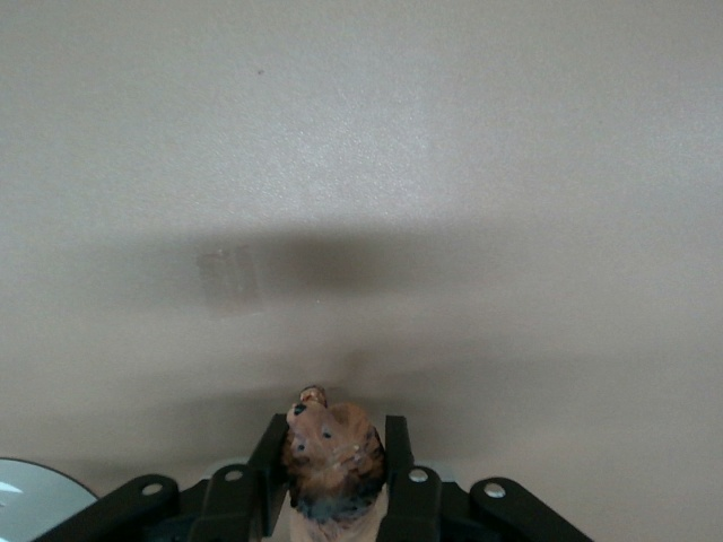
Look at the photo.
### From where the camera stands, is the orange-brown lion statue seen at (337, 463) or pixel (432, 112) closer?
The orange-brown lion statue seen at (337, 463)

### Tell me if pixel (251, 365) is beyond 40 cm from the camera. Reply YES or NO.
NO

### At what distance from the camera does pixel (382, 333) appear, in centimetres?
About 19.0 cm

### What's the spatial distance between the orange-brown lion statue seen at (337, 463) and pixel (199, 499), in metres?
About 0.045 m

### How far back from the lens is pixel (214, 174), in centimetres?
About 17.3 cm

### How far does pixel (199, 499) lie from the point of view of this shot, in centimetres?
About 11.4 cm

